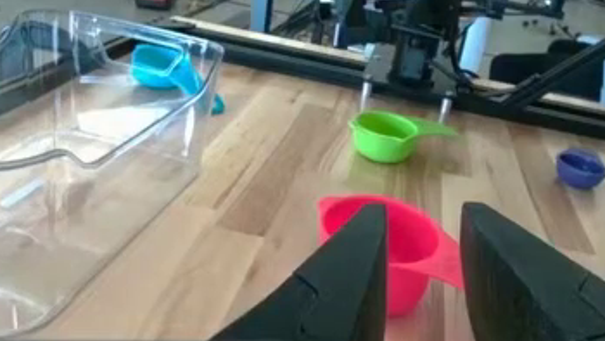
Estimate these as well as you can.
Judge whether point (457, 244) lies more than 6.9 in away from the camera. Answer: yes
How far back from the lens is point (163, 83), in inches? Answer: approx. 25.1 in
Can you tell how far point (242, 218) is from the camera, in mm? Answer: approx. 438 mm
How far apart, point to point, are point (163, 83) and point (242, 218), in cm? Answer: approx. 26.2 cm
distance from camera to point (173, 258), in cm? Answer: approx. 38.7 cm
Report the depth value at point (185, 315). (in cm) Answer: approx. 34.1 cm
